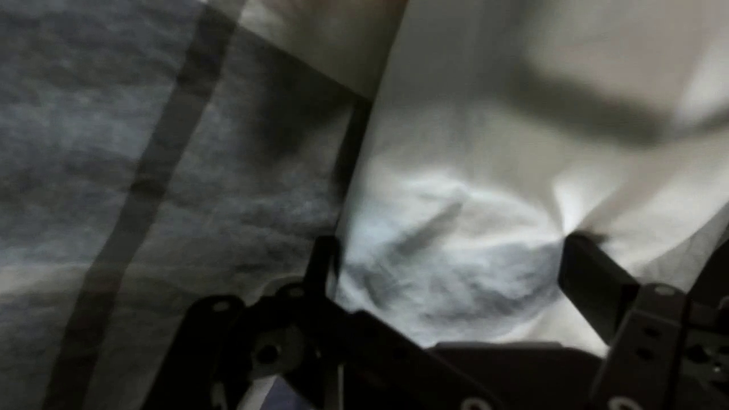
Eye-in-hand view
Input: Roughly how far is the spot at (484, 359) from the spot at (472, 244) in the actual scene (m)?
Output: 0.057 m
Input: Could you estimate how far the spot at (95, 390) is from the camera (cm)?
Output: 12.4 cm
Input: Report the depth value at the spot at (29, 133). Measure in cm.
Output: 9.1 cm
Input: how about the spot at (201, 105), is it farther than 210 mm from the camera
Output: no
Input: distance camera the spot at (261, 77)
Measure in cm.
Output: 12.3 cm
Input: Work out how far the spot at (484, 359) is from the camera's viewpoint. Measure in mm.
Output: 92 mm
